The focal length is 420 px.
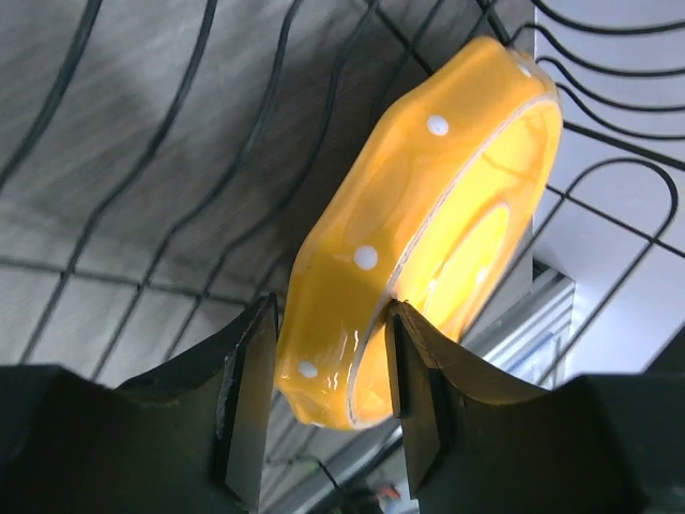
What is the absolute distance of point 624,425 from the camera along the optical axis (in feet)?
0.108

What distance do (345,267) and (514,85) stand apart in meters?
0.084

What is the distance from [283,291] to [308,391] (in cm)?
8.4

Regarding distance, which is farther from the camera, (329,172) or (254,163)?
(329,172)

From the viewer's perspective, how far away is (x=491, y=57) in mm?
143

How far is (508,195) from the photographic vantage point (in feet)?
0.573

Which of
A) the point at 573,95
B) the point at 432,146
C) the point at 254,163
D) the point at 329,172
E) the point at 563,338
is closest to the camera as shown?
the point at 432,146

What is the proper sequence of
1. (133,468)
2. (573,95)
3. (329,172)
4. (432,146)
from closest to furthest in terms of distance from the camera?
(133,468) → (432,146) → (329,172) → (573,95)

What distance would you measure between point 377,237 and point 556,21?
0.624 feet

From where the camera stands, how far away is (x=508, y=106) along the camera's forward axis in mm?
137

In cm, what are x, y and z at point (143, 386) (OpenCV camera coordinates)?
(-3.2, 2.0, 6.6)

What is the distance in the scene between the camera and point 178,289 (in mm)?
183

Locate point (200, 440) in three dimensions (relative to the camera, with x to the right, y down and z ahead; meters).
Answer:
(-0.023, 0.030, 0.067)

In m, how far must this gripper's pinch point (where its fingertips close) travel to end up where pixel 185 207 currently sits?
0.073

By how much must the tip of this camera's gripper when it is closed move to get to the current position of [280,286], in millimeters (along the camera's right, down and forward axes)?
(-29, -3, 65)

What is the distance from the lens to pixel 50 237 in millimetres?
145

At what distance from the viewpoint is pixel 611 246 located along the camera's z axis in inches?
13.64

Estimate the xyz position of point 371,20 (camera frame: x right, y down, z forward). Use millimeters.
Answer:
(11, -95, 168)

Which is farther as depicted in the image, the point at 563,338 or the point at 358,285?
the point at 563,338

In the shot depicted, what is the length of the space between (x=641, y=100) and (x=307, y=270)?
0.233m

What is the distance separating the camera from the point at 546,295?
41.9 cm

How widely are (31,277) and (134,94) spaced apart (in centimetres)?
7.5

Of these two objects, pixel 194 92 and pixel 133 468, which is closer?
pixel 133 468

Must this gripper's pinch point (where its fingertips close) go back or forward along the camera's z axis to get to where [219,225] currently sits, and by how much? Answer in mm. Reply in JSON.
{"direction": "forward", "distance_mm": 28}

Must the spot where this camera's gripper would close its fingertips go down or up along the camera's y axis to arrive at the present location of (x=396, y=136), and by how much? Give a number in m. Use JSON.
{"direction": "up", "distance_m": 0.056}

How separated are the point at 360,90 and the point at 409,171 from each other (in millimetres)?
69

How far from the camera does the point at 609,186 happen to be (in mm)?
305
